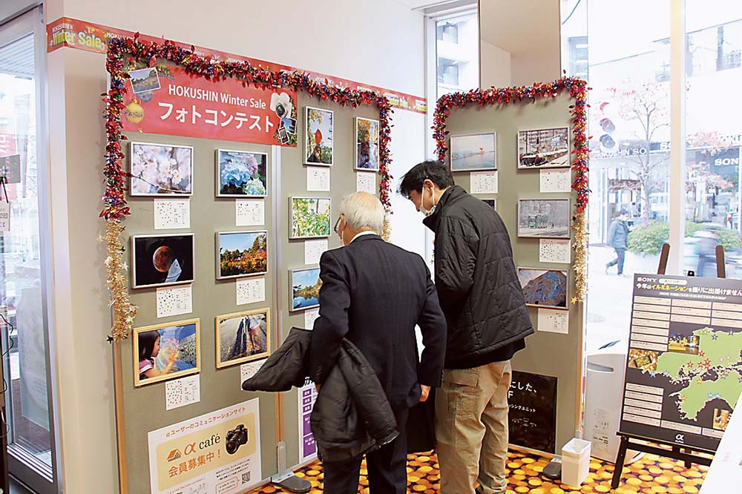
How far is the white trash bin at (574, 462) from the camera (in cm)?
327.7
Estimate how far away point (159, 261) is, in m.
2.705
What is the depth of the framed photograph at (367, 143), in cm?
369.5
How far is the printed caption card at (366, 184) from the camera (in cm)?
372.1
